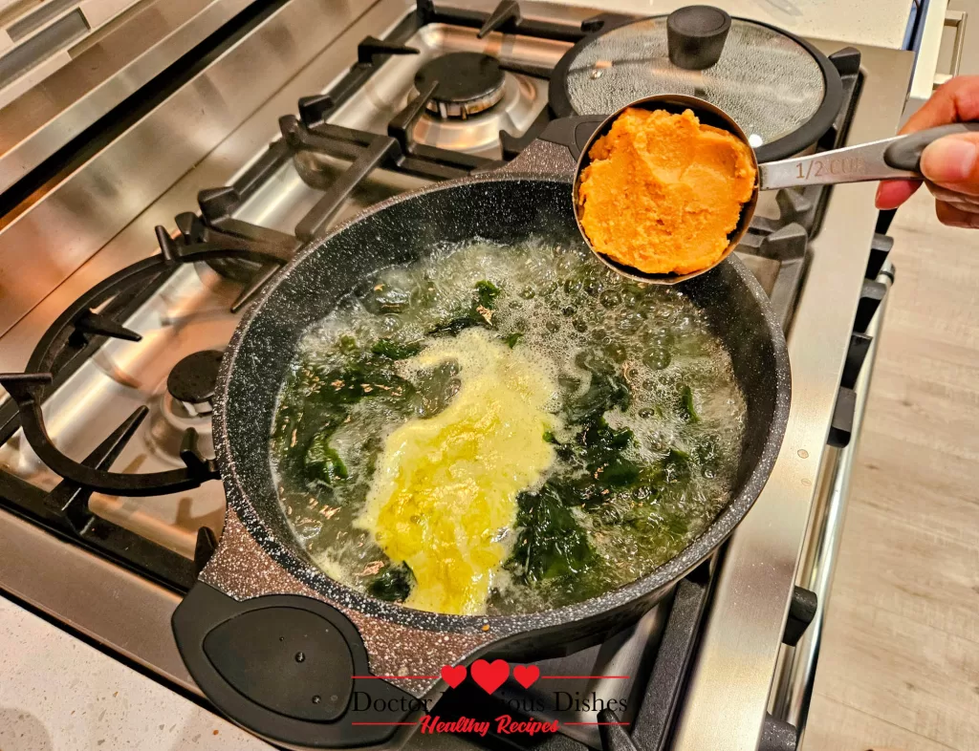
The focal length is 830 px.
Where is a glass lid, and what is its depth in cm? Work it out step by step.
Location: (728, 84)
Endpoints: (569, 65), (825, 86)
Span in pixels = sqrt((825 - 569)^2 + (86 - 65)^2) = 257 px
True span ≈ 18.3 cm
Distance from the camera = focal length * true span / span in pixels = 830 * 18.3 / 257 = 59.1 cm
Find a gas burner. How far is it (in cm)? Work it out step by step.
Location: (461, 83)
Endpoints: (415, 86), (504, 80)
Span in pixels = sqrt((504 - 415)^2 + (86 - 80)^2) = 89 px
True span ≈ 7.1 cm
Distance from the camera = focal length * true span / span in pixels = 830 * 7.1 / 89 = 66.2 cm
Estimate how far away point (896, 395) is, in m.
0.914
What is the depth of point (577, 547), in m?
0.433
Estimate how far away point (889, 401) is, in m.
0.909
